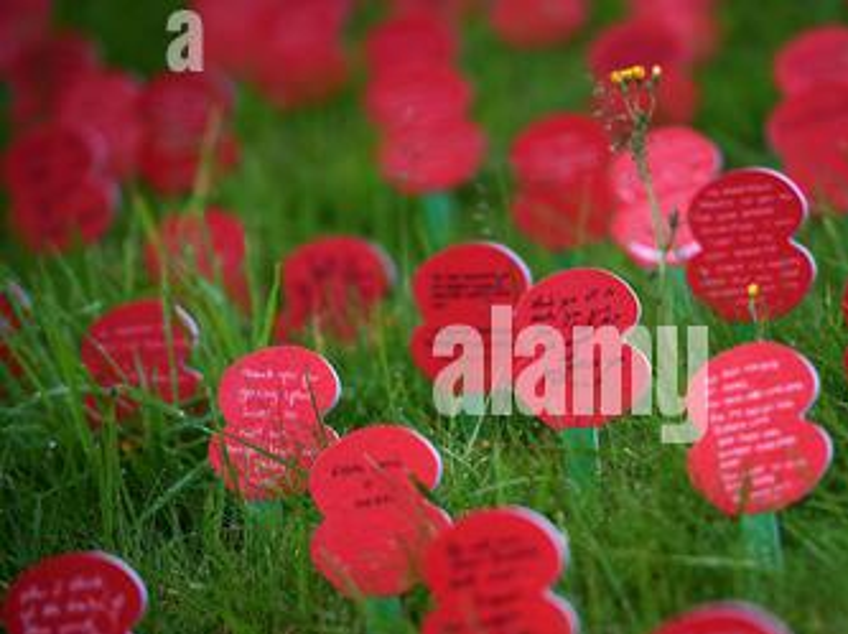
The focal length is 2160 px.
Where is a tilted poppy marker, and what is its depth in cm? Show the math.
Location: (757, 439)
Endpoints: (752, 345), (767, 566)
Span in the image = sqrt((767 - 752)**2 + (566 - 345)**2) = 222 px
Physical span ~ 12.8 cm
Depth = focal length * physical span / span in the image = 2160 * 12.8 / 222 = 124.5 cm
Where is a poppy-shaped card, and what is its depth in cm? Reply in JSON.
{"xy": [497, 599], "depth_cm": 118.1}
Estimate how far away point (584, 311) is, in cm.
132.2
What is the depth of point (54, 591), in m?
1.21
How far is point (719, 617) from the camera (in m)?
1.10
